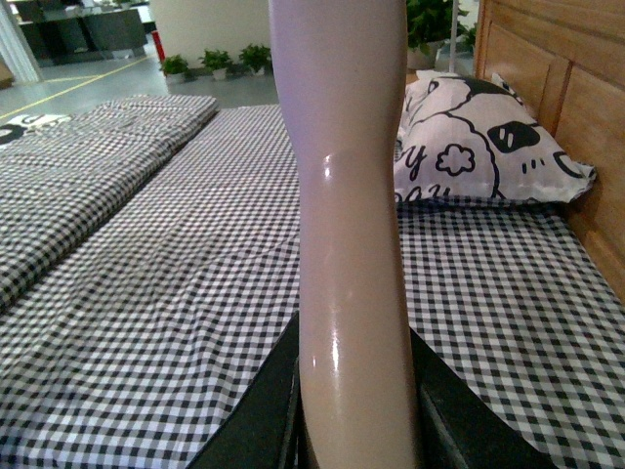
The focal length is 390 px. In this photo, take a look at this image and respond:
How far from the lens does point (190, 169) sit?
1.217 metres

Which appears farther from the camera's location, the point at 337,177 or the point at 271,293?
the point at 271,293

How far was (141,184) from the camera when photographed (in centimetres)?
114.3

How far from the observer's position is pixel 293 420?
0.229 feet

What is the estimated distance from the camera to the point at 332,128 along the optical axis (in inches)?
3.82

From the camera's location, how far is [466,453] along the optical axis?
0.063m

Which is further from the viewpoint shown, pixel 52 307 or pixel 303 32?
pixel 52 307

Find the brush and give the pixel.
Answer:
(347, 195)

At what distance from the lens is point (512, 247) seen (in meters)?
0.713

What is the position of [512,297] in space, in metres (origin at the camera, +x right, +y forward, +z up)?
(0.315, 0.610, -0.093)

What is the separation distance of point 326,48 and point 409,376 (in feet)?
0.267

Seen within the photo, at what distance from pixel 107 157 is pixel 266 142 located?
0.505 metres

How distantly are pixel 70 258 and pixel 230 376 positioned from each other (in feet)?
1.766

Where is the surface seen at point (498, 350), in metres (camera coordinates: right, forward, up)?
(0.257, 0.534, -0.154)

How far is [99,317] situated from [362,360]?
2.392 ft

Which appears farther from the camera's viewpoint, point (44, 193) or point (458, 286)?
point (44, 193)

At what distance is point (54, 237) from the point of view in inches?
32.71

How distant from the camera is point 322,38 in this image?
3.96 inches
